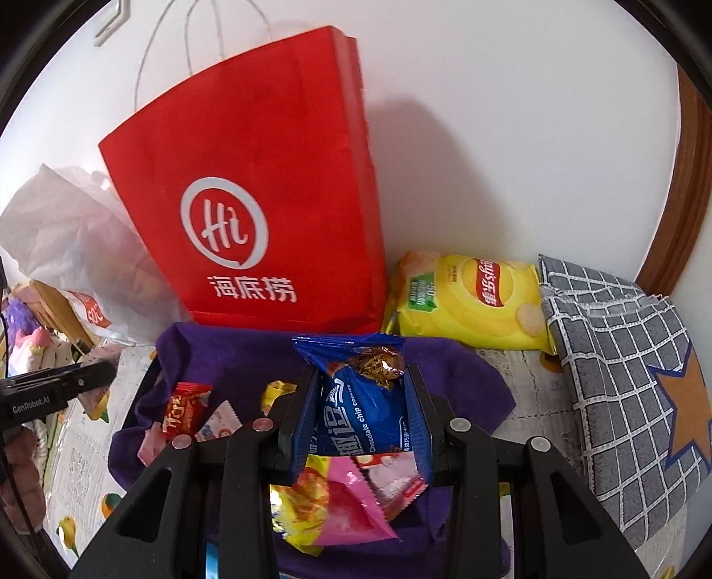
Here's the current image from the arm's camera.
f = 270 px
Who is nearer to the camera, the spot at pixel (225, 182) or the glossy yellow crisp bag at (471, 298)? The spot at pixel (225, 182) is nearer the lens.
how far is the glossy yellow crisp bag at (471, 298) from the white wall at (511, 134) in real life approx 18.4 cm
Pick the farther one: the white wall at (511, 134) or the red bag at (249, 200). I think the white wall.
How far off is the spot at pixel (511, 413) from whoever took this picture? Roughly 20.9 cm.
